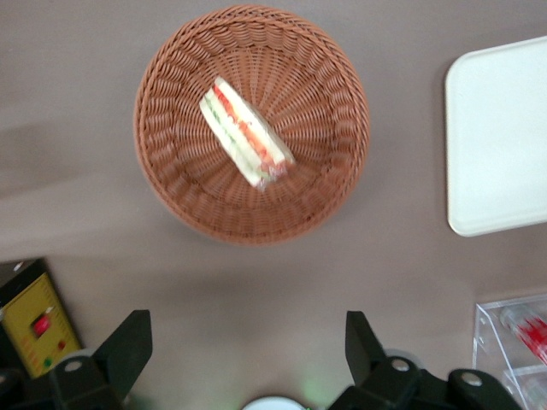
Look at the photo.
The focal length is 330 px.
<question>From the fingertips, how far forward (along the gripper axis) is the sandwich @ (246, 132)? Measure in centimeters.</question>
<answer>22.6 cm</answer>
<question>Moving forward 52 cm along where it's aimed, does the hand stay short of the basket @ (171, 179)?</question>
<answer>no</answer>
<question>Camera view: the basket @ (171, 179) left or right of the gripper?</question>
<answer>left</answer>
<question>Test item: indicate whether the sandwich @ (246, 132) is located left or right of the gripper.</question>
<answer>left</answer>
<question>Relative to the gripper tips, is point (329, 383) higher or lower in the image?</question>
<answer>lower</answer>
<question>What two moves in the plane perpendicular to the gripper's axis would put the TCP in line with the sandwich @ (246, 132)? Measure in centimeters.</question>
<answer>1.9 cm to the left / 10.2 cm up</answer>
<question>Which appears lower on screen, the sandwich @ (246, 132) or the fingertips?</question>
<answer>the fingertips</answer>
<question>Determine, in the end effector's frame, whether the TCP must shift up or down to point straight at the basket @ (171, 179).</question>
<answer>up</answer>
